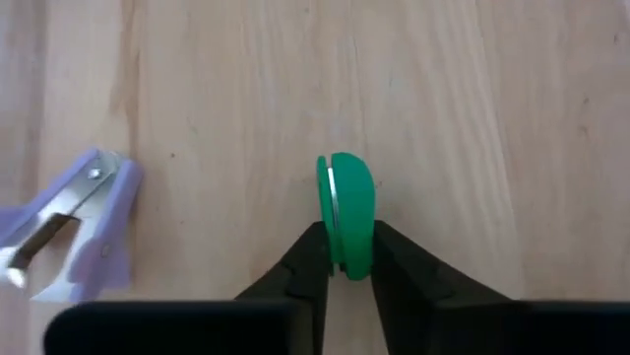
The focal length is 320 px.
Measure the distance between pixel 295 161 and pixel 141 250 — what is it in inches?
2.75

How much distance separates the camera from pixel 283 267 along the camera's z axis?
0.07 meters

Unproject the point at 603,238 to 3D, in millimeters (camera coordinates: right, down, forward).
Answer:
(92, 19, 101)

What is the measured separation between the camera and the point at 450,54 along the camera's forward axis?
11.8 cm

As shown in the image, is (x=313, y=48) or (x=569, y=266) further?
(x=313, y=48)

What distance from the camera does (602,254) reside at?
0.10 m

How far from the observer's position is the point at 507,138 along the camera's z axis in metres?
0.11

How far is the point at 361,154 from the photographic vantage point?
0.384ft

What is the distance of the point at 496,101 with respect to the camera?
0.11m

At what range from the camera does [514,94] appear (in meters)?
0.11

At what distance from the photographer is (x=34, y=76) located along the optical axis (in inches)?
5.68

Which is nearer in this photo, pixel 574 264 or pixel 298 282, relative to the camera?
pixel 298 282

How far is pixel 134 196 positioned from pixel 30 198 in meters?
0.05

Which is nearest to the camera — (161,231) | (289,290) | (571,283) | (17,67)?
(289,290)

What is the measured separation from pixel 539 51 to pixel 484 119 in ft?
0.11

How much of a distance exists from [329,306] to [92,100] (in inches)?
5.20

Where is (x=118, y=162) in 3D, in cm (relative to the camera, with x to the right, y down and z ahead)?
(-7.7, -0.7, 12.3)
